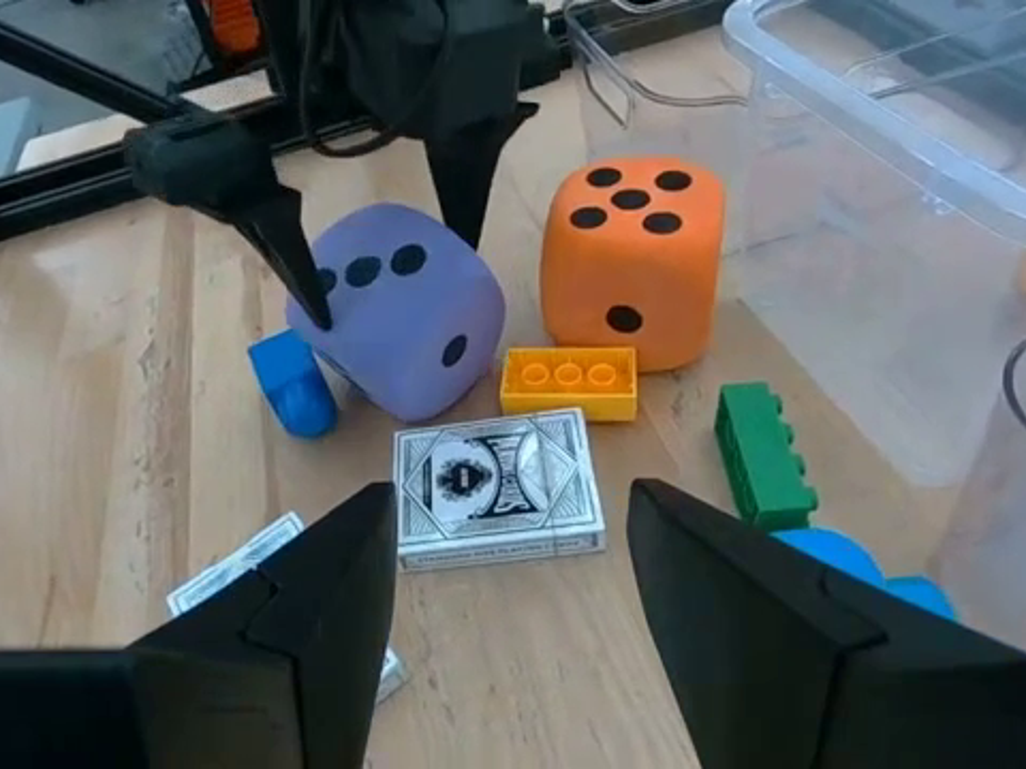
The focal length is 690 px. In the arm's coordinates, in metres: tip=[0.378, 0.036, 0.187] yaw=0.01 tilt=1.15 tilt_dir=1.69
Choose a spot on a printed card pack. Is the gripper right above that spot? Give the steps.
Printed card pack: pixel (501, 490)
Spot straight below the gripper: below the image
Error right in the image ≈ -0.022 m
Error up in the image ≈ 0.118 m
Image right, in the arm's axes = (cos(yaw), sin(yaw)) = (cos(0.01), sin(0.01)) = (1.000, 0.010)
Image up, in the arm's axes = (-sin(yaw), cos(yaw)) = (-0.010, 1.000)
Move = error right × image right + error up × image up = -0.022 × (1.000, 0.010) + 0.118 × (-0.010, 1.000) = (-0.023, 0.118) m
New position = tip + move = (0.378, 0.036) + (-0.023, 0.118) = (0.355, 0.154) m
Length of the move = √((-0.023)² + 0.118²) = 0.120 m
Lined up (within 0.02 m)? 0.120 ≥ 0.02, so no
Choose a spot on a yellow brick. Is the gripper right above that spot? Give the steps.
Yellow brick: pixel (569, 383)
Spot straight below the gripper: below the image
Error right in the image ≈ 0.015 m
Error up in the image ≈ 0.173 m
Image right, in the arm's axes = (cos(yaw), sin(yaw)) = (cos(0.01), sin(0.01)) = (1.000, 0.010)
Image up, in the arm's axes = (-sin(yaw), cos(yaw)) = (-0.010, 1.000)
Move = error right × image right + error up × image up = 0.015 × (1.000, 0.010) + 0.173 × (-0.010, 1.000) = (0.013, 0.173) m
New position = tip + move = (0.378, 0.036) + (0.013, 0.173) = (0.391, 0.209) m
Length of the move = √(0.013² + 0.173²) = 0.173 m
Lined up (within 0.02 m)? 0.173 ≥ 0.02, so no
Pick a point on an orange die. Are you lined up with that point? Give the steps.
Orange die: pixel (631, 270)
Spot straight below the gripper: below the image
Error right in the image ≈ 0.049 m
Error up in the image ≈ 0.189 m
Image right, in the arm's axes = (cos(yaw), sin(yaw)) = (cos(0.01), sin(0.01)) = (1.000, 0.010)
Image up, in the arm's axes = (-sin(yaw), cos(yaw)) = (-0.010, 1.000)
Move = error right × image right + error up × image up = 0.049 × (1.000, 0.010) + 0.189 × (-0.010, 1.000) = (0.047, 0.189) m
New position = tip + move = (0.378, 0.036) + (0.047, 0.189) = (0.425, 0.225) m
Length of the move = √(0.047² + 0.189²) = 0.195 m
Lined up (within 0.02 m)? 0.195 ≥ 0.02, so no
